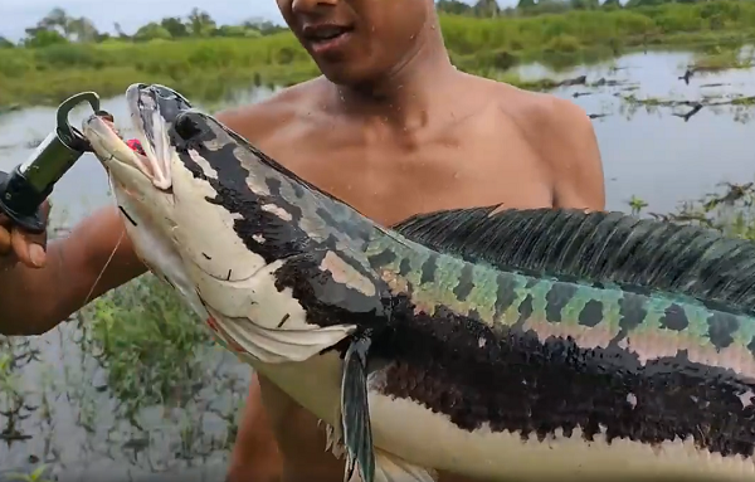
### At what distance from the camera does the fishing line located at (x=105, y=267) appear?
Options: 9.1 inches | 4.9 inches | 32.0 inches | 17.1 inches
32.0 inches

